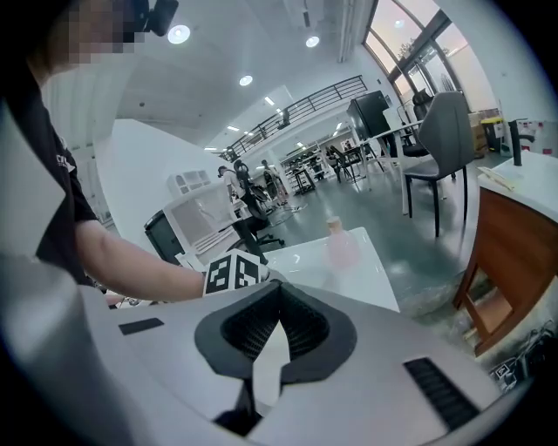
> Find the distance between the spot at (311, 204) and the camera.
The camera is 2840 mm from the spot at (311, 204).
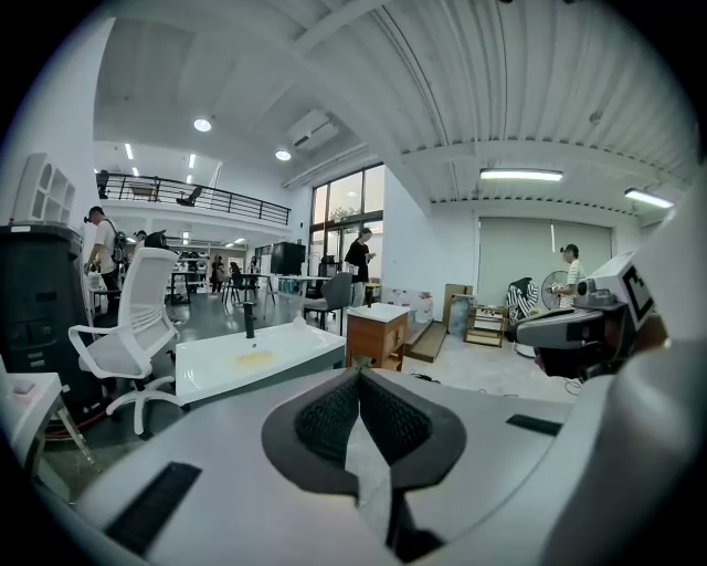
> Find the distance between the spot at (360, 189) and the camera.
The camera is 5187 mm from the spot at (360, 189).
